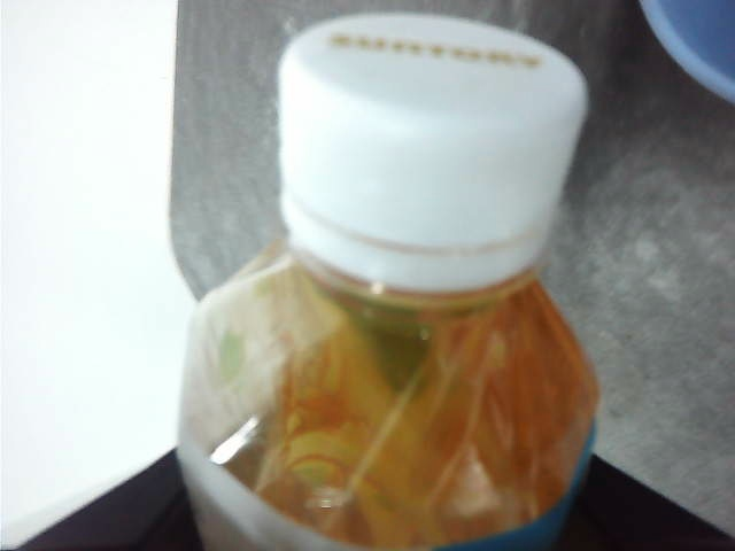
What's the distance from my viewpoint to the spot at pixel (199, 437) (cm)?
9.5 cm

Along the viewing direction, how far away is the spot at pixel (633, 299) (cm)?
23.1 cm

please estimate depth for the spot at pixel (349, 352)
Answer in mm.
254 mm

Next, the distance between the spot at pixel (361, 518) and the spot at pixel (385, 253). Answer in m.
0.190 m

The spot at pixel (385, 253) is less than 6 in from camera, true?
No

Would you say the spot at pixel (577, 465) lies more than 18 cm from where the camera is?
No

